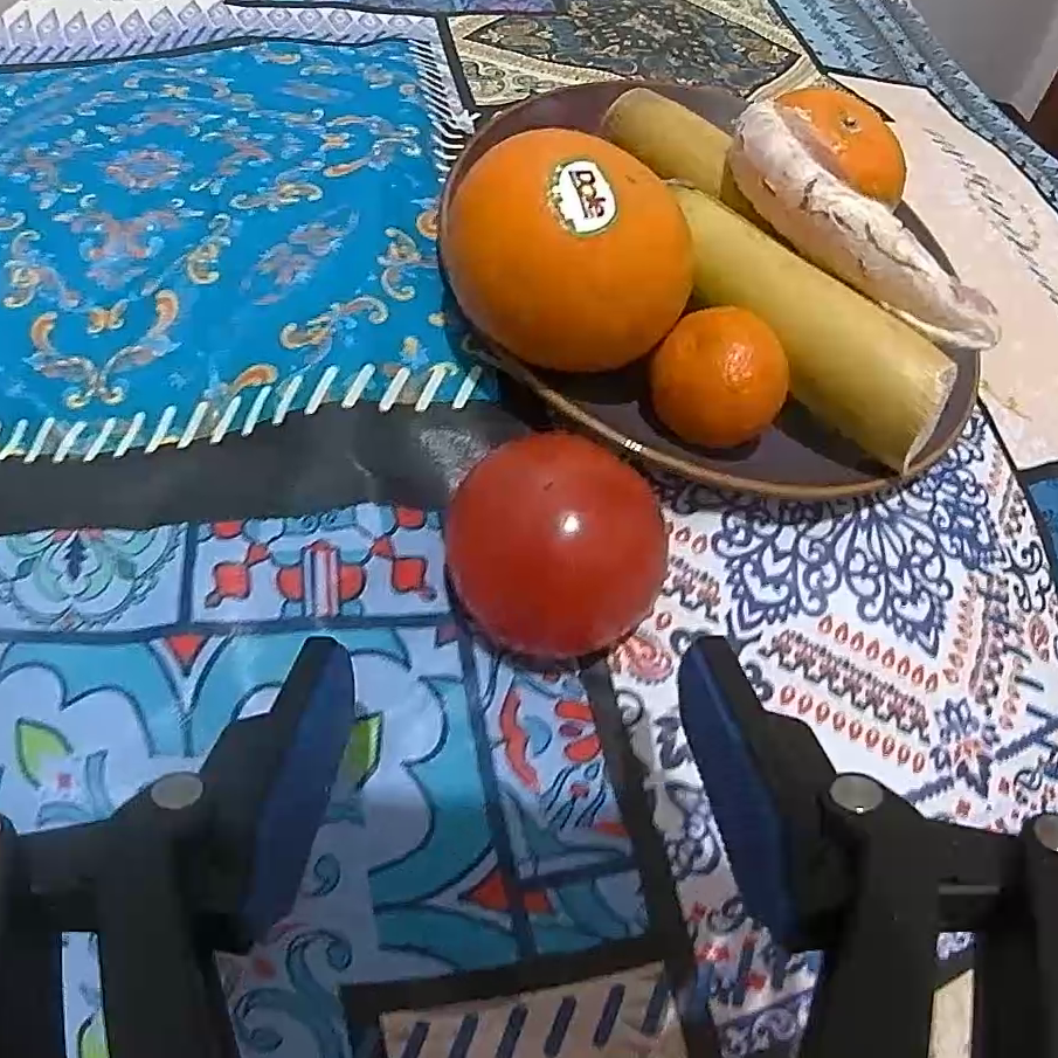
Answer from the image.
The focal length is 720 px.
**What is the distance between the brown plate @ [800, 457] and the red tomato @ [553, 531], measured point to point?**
9.1 centimetres

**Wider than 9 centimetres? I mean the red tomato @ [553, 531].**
no

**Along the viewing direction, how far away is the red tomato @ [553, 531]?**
14.3 centimetres

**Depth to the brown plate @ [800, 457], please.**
19.5 centimetres

